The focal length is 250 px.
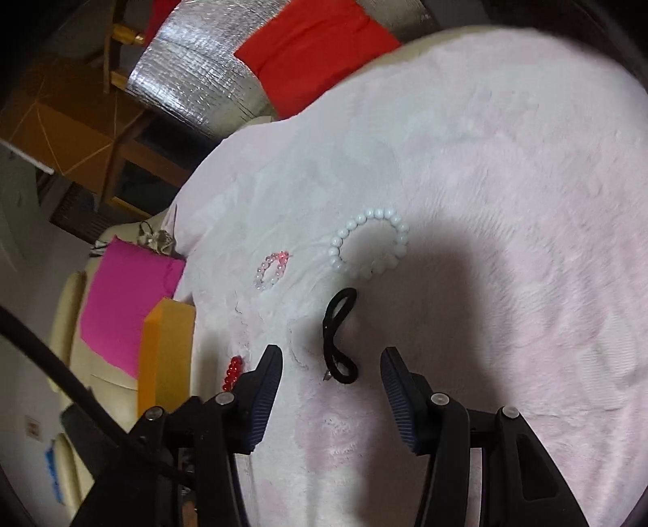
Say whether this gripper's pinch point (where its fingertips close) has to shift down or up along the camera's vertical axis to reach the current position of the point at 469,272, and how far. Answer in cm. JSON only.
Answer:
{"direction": "up", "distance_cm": 4.4}

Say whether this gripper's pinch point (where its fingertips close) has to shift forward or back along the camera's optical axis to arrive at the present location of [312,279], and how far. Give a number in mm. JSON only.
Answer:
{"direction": "forward", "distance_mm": 80}

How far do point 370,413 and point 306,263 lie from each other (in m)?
0.138

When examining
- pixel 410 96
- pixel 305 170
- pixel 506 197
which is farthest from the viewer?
pixel 305 170

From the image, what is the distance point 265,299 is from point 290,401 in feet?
0.350

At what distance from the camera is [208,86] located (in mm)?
625

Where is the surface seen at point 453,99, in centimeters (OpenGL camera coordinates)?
(12.5, 18.5, -17.3)

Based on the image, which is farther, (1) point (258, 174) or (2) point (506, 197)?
(1) point (258, 174)

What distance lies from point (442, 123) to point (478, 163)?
0.067 meters

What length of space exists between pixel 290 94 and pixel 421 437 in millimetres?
745

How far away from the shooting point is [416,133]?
0.621 ft

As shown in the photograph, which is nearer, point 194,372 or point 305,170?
point 305,170

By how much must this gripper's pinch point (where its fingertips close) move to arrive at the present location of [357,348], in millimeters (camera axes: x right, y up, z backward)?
(19, -5, -31)

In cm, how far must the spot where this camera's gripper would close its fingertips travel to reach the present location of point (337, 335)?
4.5

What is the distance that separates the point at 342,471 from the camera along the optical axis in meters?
0.133

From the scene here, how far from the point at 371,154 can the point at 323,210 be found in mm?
76

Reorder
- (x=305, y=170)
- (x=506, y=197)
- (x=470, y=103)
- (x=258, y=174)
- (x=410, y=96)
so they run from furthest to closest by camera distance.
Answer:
(x=258, y=174)
(x=305, y=170)
(x=410, y=96)
(x=470, y=103)
(x=506, y=197)

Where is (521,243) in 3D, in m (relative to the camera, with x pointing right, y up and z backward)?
(0.112, 0.024, -0.111)

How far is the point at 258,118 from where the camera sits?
0.577m

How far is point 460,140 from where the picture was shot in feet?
0.515

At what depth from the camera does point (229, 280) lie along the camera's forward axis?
12.87 inches

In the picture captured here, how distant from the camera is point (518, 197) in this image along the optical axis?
0.118 metres

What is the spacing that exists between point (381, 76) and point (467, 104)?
199mm

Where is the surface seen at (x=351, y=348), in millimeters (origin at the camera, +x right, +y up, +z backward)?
(16, -42, -164)

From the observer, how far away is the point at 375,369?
14.6 centimetres

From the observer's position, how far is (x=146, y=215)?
3.063 ft
